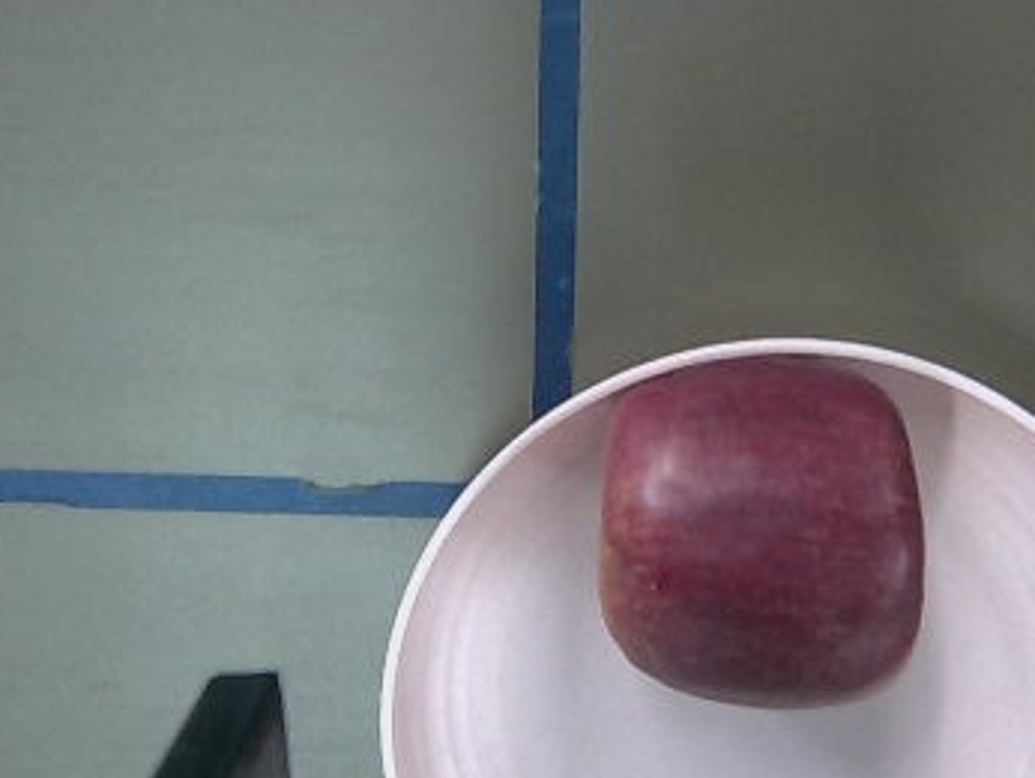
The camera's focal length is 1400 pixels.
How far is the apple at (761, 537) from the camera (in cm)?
29.5
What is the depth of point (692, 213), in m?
0.343
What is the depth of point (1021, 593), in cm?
35.6
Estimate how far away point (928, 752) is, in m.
0.369
